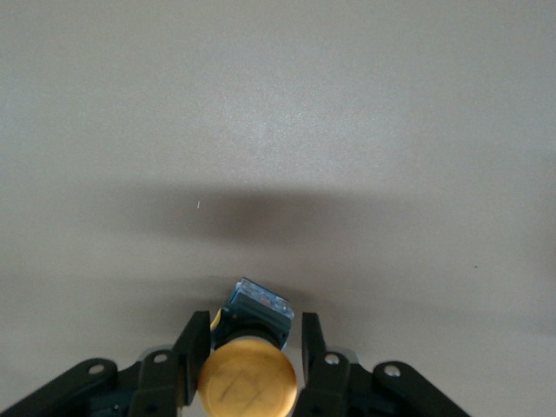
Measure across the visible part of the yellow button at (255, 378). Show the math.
Real size: about 3.7 cm
Endpoints: (199, 378), (295, 378)
Apparent size = 295 - 199 = 96 px
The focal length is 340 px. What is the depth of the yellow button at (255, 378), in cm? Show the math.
Depth = focal length * real size / apparent size = 340 * 3.7 / 96 = 13.1 cm
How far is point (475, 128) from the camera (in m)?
0.194
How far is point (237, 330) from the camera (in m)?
0.161
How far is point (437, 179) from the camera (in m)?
0.197
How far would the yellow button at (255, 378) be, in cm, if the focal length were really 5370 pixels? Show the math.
Depth = focal length * real size / apparent size = 5370 * 3.7 / 96 = 207.0 cm
